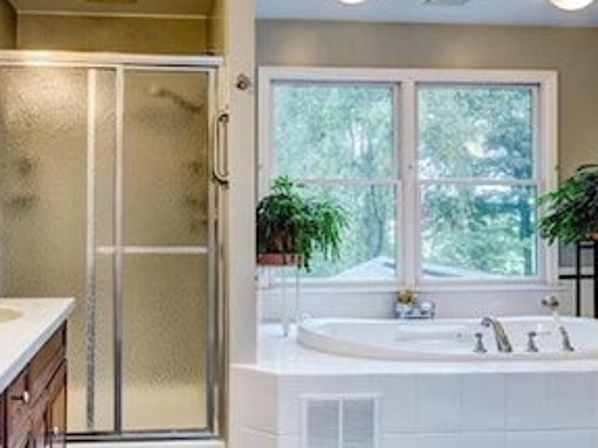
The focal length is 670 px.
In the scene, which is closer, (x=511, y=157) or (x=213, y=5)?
(x=213, y=5)

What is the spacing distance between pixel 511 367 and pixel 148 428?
1680 millimetres

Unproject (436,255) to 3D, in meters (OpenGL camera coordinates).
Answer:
(0.89, -0.20, -4.55)

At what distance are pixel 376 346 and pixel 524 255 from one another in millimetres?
1901

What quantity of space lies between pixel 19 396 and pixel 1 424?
0.57 ft

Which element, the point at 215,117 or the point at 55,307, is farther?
the point at 215,117

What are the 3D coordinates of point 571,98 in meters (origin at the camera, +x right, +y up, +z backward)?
(1.80, 0.84, -4.68)

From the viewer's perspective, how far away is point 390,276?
4.47m

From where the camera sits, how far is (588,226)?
4.09 metres

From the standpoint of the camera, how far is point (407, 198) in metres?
4.46

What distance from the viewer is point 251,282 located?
9.77 feet

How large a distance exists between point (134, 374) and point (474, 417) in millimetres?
1548

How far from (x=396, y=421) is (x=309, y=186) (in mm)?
1796

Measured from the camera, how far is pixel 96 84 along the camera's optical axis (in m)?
3.05

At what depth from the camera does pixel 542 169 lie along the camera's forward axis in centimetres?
466

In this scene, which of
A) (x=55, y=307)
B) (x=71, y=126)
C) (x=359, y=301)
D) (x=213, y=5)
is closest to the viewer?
(x=55, y=307)

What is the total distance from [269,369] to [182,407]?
572mm

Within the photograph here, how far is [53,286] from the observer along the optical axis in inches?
120

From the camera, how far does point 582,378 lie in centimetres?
310

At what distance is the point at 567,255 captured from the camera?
4668 mm

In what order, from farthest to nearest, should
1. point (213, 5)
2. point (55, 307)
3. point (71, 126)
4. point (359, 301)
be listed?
point (359, 301), point (213, 5), point (71, 126), point (55, 307)

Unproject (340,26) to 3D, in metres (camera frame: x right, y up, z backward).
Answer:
(0.26, 1.30, -4.37)

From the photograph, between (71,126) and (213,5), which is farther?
(213,5)
